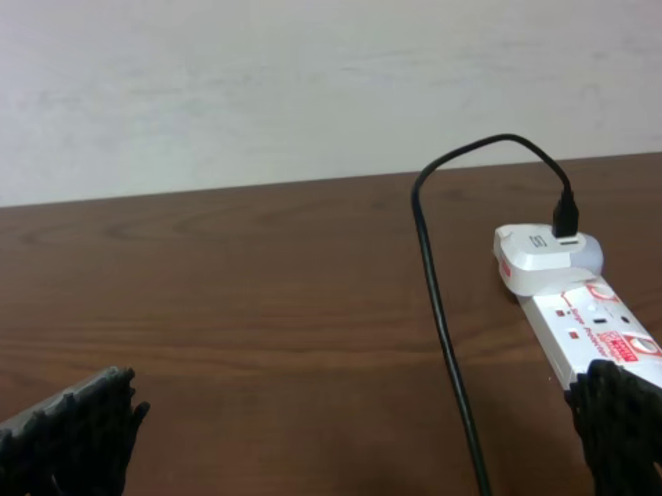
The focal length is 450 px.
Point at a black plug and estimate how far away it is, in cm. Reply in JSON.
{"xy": [564, 225], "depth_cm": 33.0}
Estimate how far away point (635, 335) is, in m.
0.288
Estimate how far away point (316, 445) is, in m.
0.276
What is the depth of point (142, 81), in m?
0.562
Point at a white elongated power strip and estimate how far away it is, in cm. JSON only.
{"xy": [589, 329], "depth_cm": 29.3}
